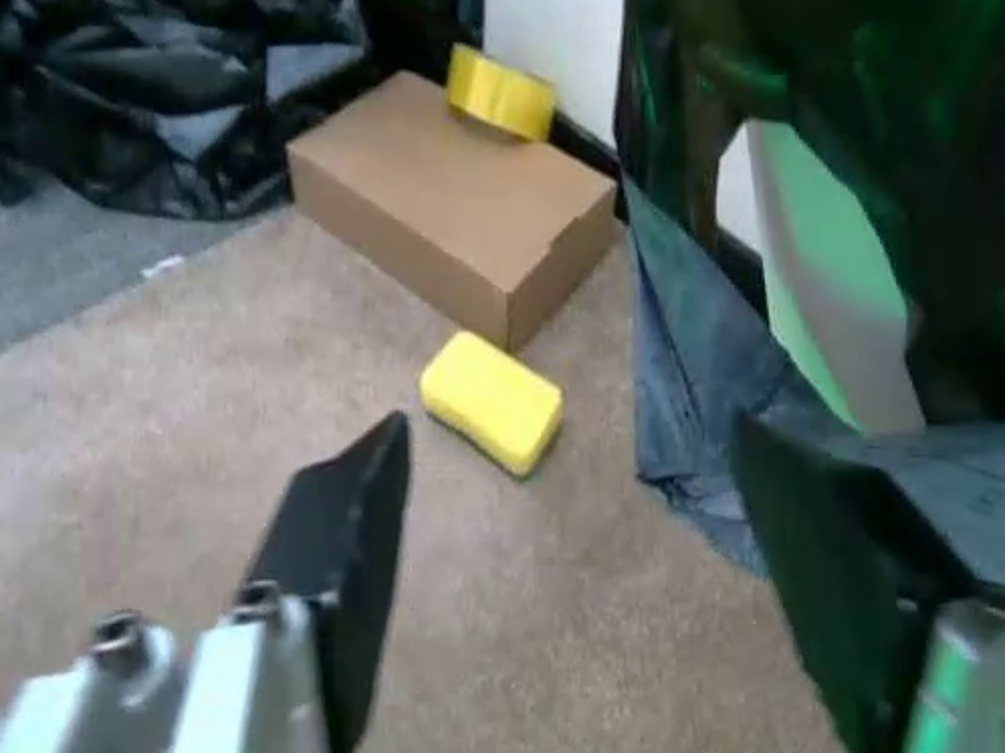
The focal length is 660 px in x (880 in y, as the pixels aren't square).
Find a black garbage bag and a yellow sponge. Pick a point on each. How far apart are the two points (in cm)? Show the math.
Black garbage bag: at (156, 83), depth ≈ 66.1 cm
Yellow sponge: at (475, 386), depth ≈ 54.2 cm
Gap across the image ≈ 40.8 cm
Depth gap = 66.1 - 54.2 = 11.9 cm
Distance = √(gap across the image² + depth gap²) = √(40.8² + 11.9²) = 42.5 cm
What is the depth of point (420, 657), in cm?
42.8
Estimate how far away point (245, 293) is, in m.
0.62
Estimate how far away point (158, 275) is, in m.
0.62
